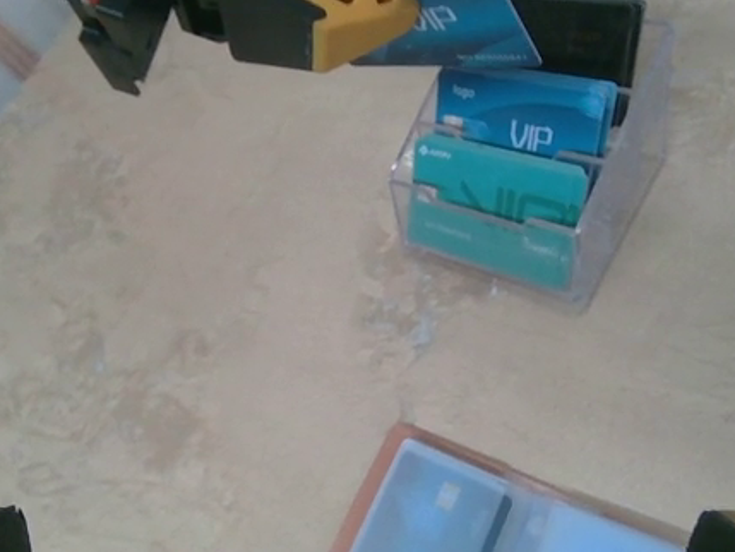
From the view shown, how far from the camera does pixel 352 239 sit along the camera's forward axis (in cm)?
39.5

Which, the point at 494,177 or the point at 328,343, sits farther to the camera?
the point at 328,343

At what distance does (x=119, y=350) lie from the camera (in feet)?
1.417

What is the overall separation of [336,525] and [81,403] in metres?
0.204

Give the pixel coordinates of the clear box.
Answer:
(533,148)

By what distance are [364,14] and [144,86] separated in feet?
1.352

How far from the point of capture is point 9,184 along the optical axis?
593 millimetres

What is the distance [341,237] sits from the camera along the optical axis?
399 millimetres

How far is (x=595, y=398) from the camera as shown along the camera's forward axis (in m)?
0.294

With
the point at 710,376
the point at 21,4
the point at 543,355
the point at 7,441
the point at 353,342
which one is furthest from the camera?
the point at 21,4

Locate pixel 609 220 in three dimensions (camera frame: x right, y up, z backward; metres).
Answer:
(0.111, 0.025, -0.314)

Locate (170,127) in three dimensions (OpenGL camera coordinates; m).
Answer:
(-0.154, 0.116, -0.528)

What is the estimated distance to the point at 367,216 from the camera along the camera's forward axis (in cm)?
39.8

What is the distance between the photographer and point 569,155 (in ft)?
1.000

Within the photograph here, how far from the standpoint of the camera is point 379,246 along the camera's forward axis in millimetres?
384

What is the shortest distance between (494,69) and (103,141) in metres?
0.367

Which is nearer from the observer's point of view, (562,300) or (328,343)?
(562,300)

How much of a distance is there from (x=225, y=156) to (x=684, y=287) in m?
0.315
